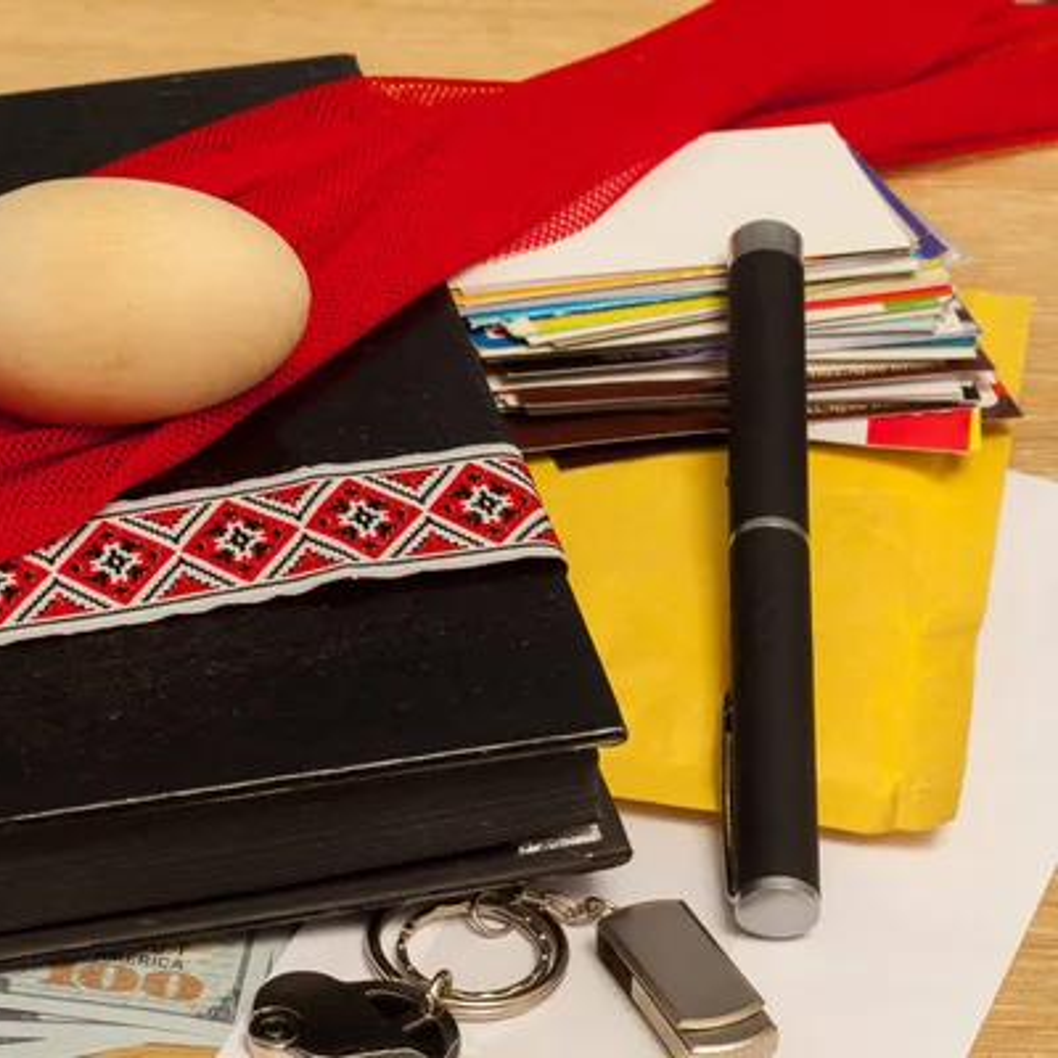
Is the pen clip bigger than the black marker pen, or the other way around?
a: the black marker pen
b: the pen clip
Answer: a: the black marker pen
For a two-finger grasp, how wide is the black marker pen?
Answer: 0.012 m
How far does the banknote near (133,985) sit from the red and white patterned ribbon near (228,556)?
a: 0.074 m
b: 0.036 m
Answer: a: 0.074 m
